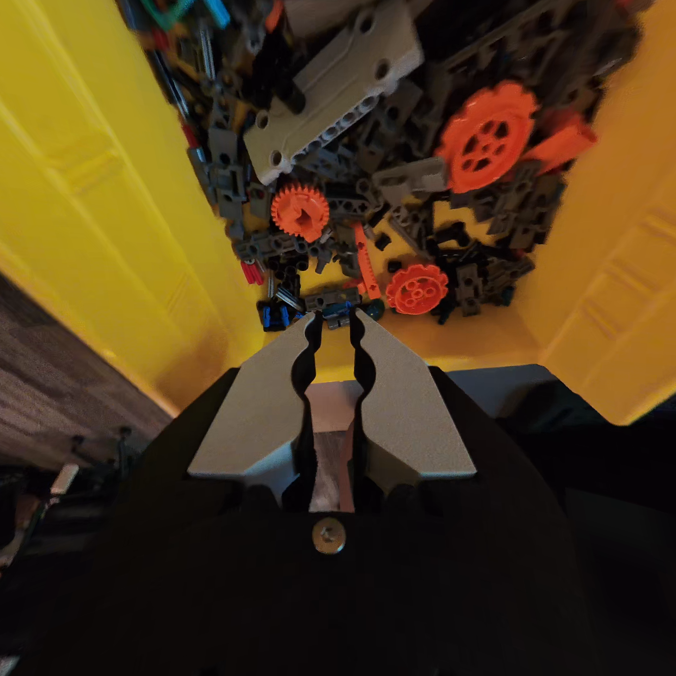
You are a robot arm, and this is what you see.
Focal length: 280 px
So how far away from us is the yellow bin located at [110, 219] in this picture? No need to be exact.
~92 millimetres
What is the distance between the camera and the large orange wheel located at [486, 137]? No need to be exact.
~114 millimetres
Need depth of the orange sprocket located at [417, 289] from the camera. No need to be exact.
~184 millimetres
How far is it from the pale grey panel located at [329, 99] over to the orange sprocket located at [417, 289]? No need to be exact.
~112 millimetres
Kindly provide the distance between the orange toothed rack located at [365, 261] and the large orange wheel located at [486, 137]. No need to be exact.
~82 millimetres
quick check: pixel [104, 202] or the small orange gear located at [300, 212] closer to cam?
pixel [104, 202]
